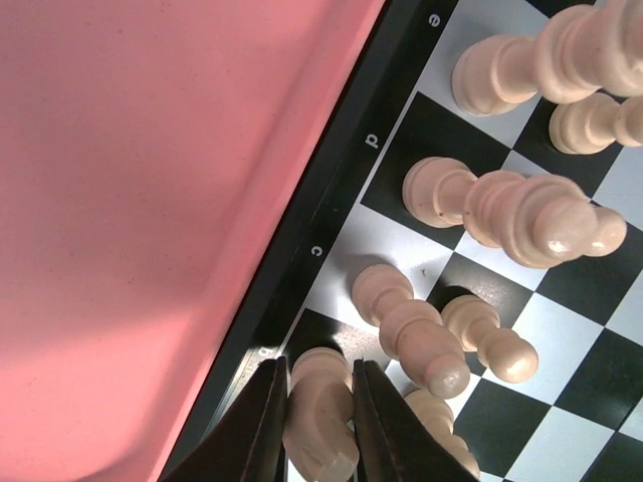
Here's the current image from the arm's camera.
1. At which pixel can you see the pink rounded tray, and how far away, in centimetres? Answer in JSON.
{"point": [151, 202], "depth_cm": 10.5}
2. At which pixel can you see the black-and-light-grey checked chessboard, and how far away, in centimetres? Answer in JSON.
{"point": [302, 270], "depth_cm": 10.4}
